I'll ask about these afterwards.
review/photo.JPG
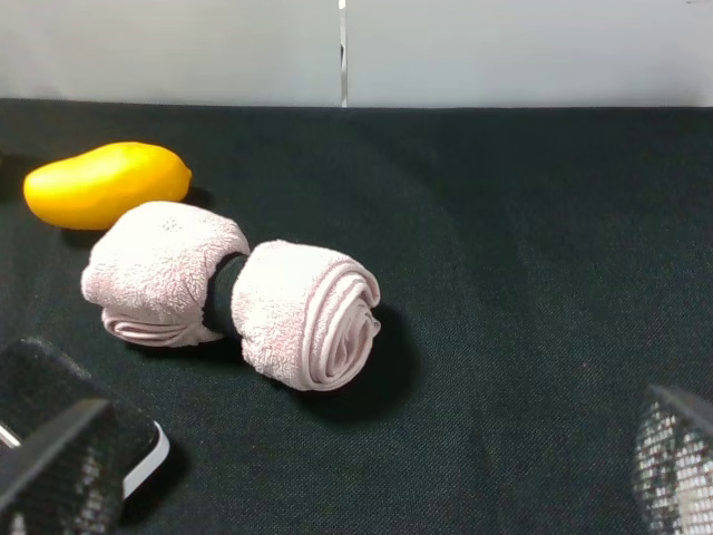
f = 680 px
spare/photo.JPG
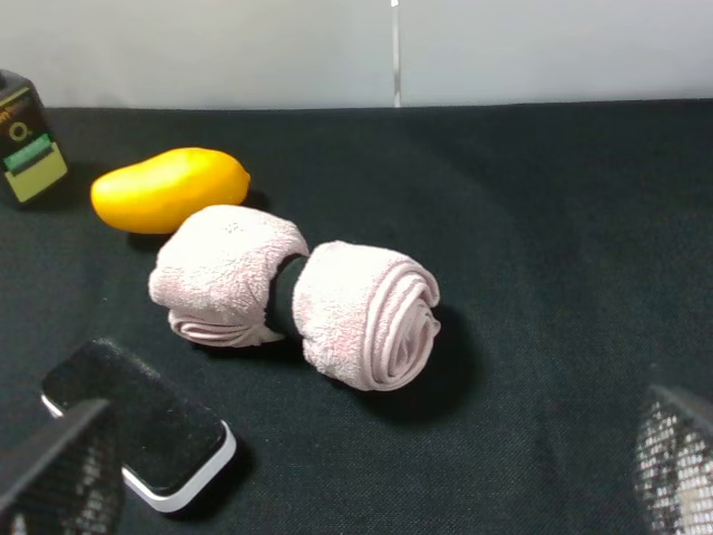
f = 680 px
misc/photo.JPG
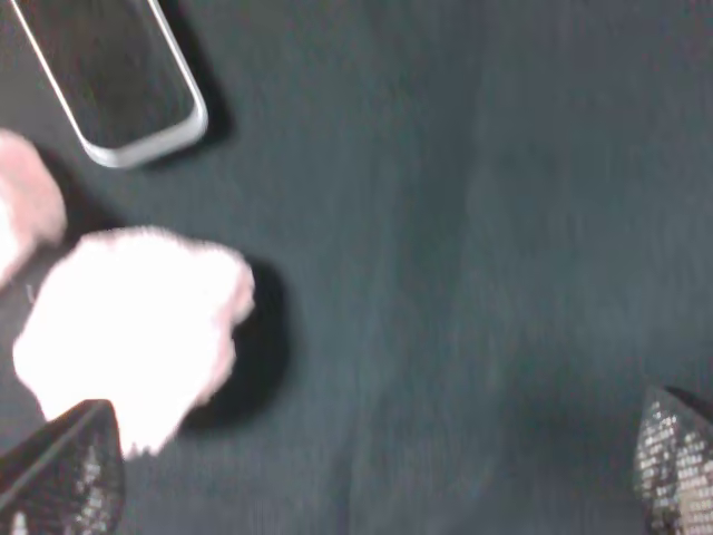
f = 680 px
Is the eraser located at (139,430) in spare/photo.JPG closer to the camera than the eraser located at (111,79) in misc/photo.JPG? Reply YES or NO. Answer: NO
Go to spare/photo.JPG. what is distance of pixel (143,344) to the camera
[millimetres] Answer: 474 millimeters
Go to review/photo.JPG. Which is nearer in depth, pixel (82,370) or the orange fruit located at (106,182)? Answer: pixel (82,370)
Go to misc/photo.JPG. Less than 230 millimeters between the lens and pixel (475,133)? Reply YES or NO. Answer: NO
